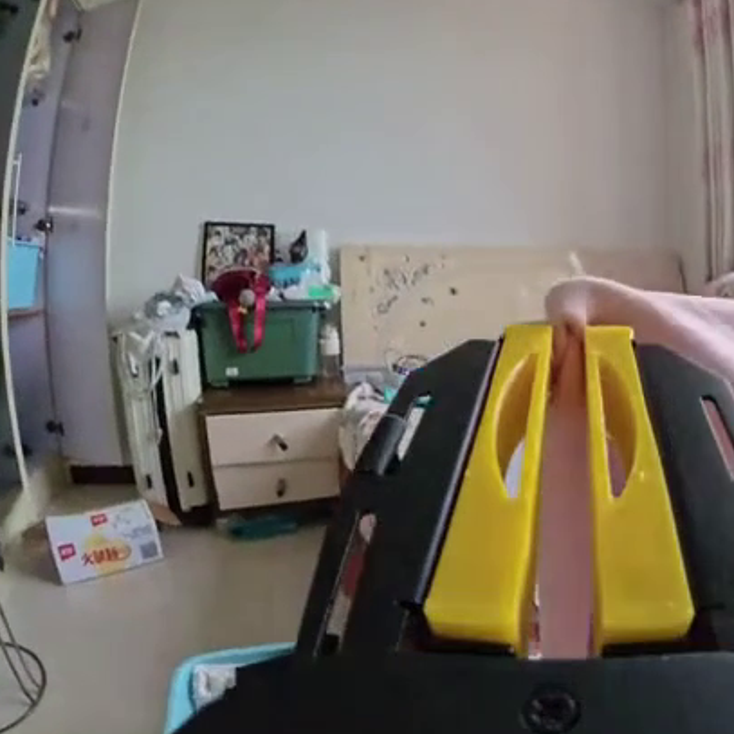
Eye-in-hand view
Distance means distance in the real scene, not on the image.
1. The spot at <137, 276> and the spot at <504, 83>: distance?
approximately 11.6 ft
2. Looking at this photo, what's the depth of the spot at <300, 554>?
approximately 9.8 ft
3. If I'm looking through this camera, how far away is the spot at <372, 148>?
approximately 13.2 ft
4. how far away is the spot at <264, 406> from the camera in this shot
approximately 10.7 ft
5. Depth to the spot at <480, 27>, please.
approximately 13.1 ft
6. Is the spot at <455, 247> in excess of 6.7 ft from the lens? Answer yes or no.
yes
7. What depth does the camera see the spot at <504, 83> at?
approximately 13.4 ft
